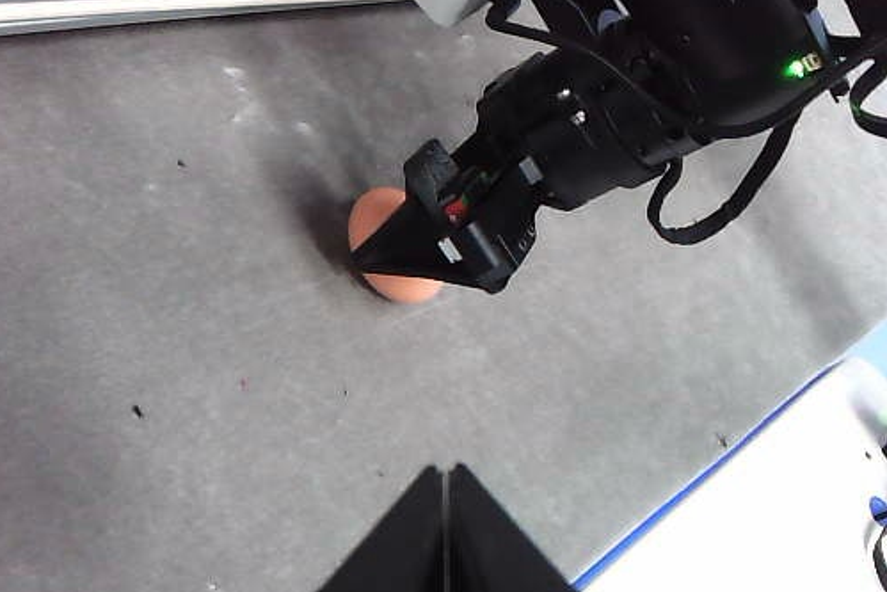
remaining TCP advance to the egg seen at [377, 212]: 26 centimetres.
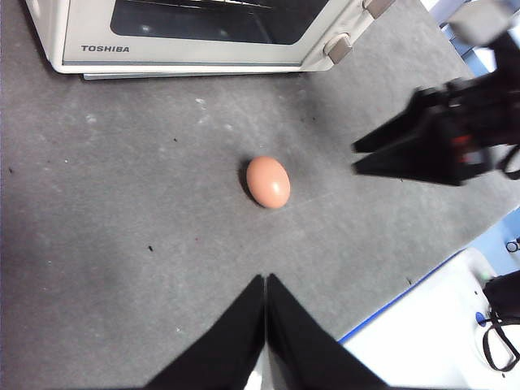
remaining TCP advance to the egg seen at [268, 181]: 25 centimetres.
